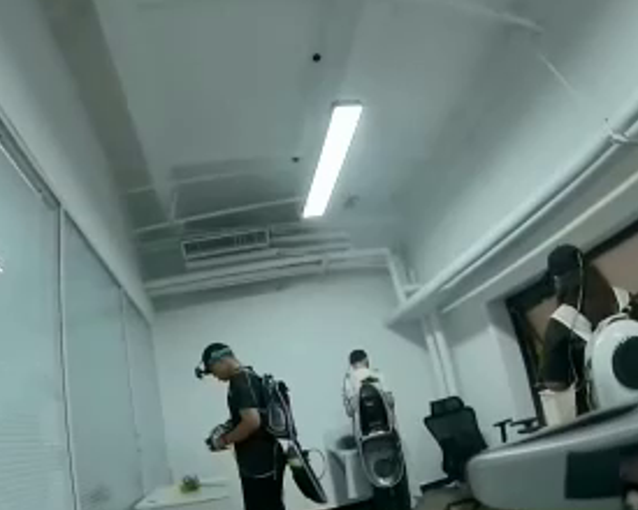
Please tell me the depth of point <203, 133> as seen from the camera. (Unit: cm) 273.2 centimeters
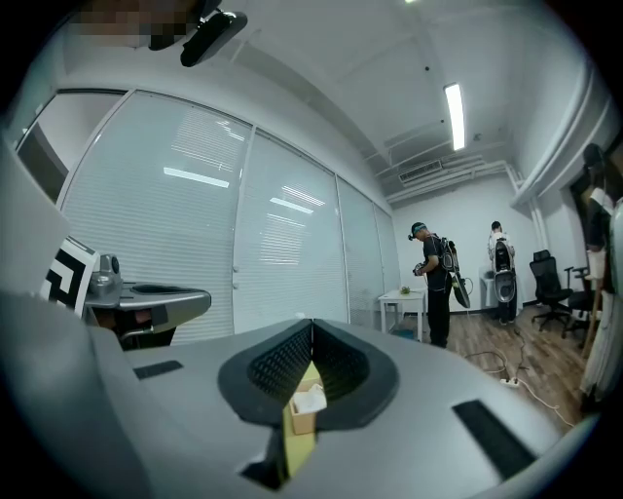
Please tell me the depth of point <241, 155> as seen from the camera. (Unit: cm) 90.6 centimeters
